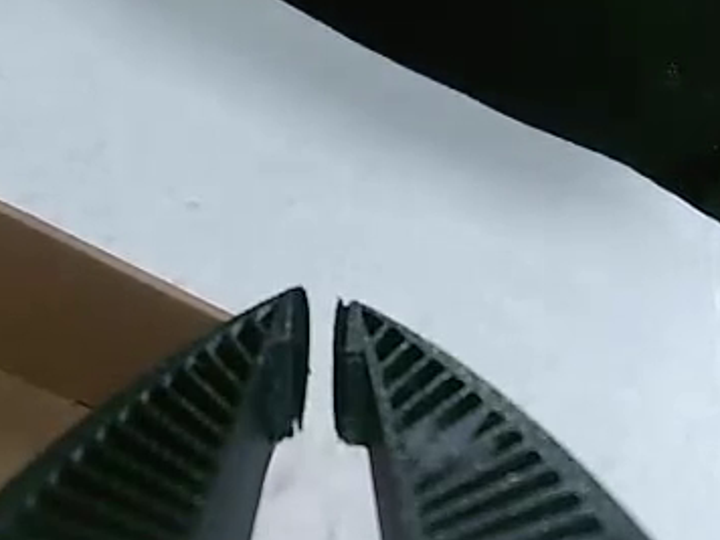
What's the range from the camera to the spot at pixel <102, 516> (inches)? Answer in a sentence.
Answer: The estimated depth of the spot at pixel <102, 516> from the camera is 3.6 inches.
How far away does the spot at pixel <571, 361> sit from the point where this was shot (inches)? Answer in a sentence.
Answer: From the lens, the spot at pixel <571, 361> is about 12.6 inches away.
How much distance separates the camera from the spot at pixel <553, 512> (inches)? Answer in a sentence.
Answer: The camera's distance to the spot at pixel <553, 512> comes out to 3.6 inches.
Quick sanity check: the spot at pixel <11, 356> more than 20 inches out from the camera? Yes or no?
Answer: no
